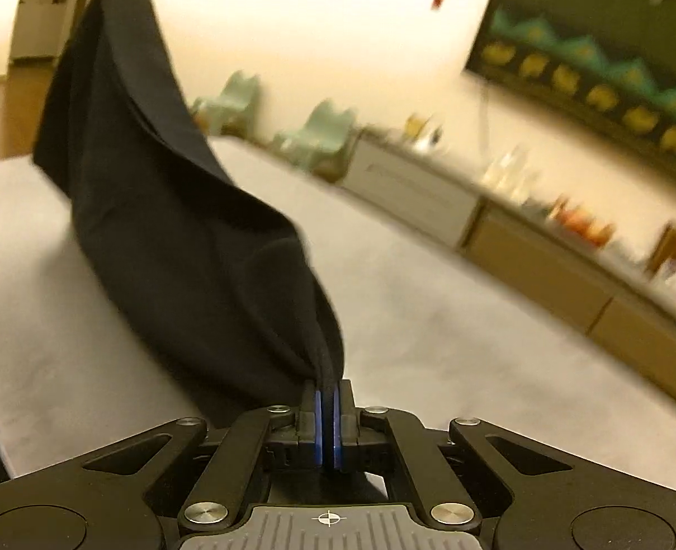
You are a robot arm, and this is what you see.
The distance from the camera to the grey marble table seen at [436, 336] is 50.5 cm.
The distance from the camera to the low sideboard seen at [538, 247] is 141.0 cm.
The distance from the camera to the spot at [421, 372] is 43.3 cm.
